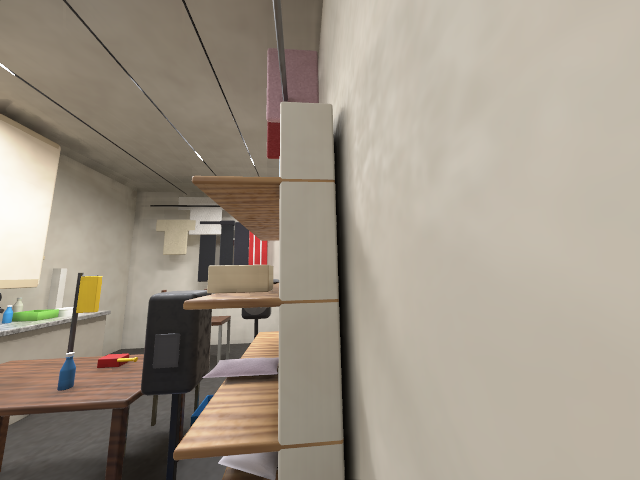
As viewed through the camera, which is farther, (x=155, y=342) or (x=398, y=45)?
(x=155, y=342)

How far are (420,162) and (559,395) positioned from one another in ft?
0.824

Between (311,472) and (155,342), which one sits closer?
(311,472)

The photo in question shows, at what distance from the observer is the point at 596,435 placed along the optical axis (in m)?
0.120

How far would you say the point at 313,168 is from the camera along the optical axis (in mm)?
811

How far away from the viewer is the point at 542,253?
146 millimetres

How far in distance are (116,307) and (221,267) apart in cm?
462.8

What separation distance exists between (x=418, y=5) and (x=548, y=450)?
1.535ft

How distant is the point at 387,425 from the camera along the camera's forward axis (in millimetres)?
414

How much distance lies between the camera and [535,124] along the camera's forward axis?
15.0 cm

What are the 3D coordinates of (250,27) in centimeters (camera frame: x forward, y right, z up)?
(160.0, -49.5, 151.4)

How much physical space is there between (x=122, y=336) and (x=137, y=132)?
374.3 centimetres

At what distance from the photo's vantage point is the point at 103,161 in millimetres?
3392

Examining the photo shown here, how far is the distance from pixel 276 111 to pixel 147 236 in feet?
14.634

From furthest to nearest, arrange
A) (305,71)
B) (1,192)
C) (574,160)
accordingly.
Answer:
(1,192) → (305,71) → (574,160)

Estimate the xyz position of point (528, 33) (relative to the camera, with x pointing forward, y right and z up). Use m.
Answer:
(0.154, 0.143, 0.141)

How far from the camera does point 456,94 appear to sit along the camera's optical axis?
0.225 meters

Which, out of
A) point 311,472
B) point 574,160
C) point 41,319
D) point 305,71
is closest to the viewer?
point 574,160

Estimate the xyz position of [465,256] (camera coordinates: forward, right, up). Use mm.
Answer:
(214, 139, -16)

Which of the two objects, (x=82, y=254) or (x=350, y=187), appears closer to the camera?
(x=350, y=187)

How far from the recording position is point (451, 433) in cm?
23.7

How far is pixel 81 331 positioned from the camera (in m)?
2.706

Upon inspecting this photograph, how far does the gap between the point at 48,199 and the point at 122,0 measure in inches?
98.98
